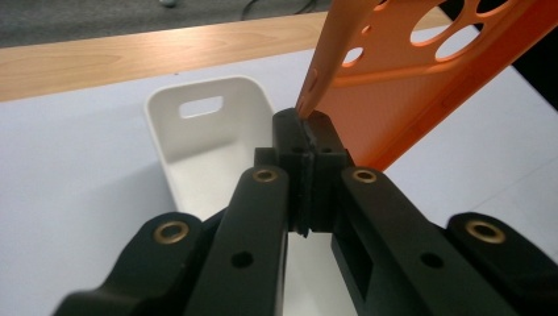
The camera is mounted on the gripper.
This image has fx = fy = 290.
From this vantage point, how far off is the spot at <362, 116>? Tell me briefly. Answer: In this image, the depth of the spot at <362, 116> is roughly 14 cm.
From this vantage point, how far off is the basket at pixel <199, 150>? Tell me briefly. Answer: In this image, the depth of the basket at pixel <199, 150> is roughly 30 cm.
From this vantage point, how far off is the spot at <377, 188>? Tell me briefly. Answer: In this image, the depth of the spot at <377, 188> is roughly 7 cm.
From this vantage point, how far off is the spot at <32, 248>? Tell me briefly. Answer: In this image, the depth of the spot at <32, 248> is roughly 23 cm.
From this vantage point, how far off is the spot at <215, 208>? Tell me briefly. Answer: In this image, the depth of the spot at <215, 208> is roughly 28 cm.
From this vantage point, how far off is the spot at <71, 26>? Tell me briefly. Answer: In this image, the depth of the spot at <71, 26> is roughly 106 cm.
